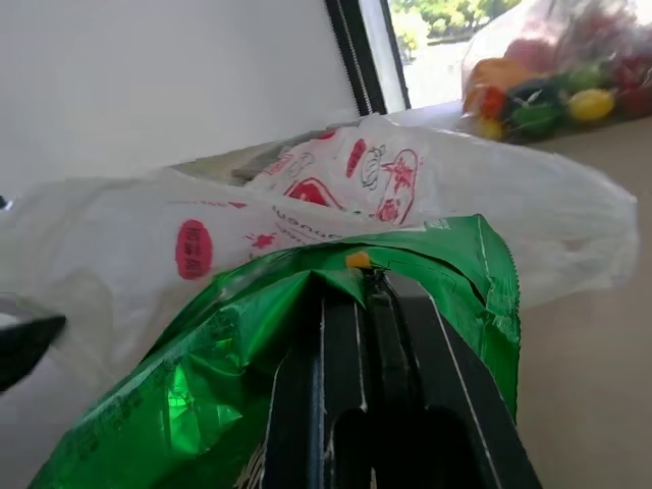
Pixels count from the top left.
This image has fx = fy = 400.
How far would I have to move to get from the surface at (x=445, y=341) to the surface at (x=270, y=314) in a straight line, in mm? 30 mm
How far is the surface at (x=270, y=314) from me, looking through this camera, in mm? 72 mm
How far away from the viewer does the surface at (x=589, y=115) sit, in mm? 374 mm
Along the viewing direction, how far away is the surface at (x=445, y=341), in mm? 66 mm
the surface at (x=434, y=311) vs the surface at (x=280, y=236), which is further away The surface at (x=280, y=236)
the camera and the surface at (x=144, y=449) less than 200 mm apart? Yep
